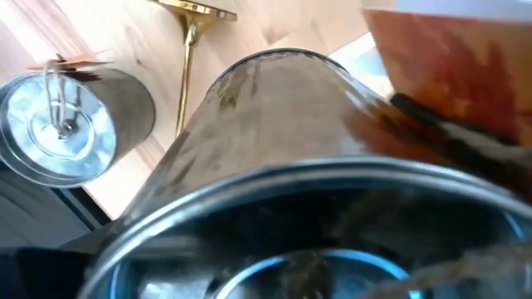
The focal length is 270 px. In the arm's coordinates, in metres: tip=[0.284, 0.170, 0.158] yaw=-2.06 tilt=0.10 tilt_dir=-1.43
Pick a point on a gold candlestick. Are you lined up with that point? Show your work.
Gold candlestick: pixel (196, 15)
Where the gripper would land: (262, 117)
Error right in the picture ~ -0.050 m
Error up in the picture ~ 0.082 m
Picture right, in the arm's axes = (cos(yaw), sin(yaw)) = (cos(-2.06), sin(-2.06)) = (-0.470, -0.883)
Picture up, in the arm's axes = (-sin(yaw), cos(yaw)) = (0.883, -0.470)
Move = error right * picture right + error up * picture up = -0.050 * (-0.470, -0.883) + 0.082 * (0.883, -0.470) = (0.096, 0.006) m
Goal = tip + move = (0.284, 0.170) + (0.096, 0.006) = (0.380, 0.176) m
Distance to move = sqrt(0.096**2 + 0.006**2) = 0.096 m
Lined up (within 0.02 m)? 0.096 >= 0.02, so no
